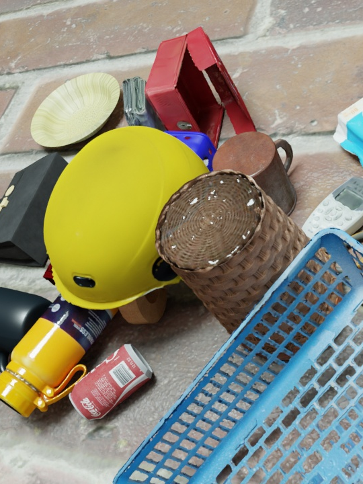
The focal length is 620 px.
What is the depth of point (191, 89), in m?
0.885
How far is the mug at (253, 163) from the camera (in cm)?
84.0
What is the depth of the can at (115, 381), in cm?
76.5
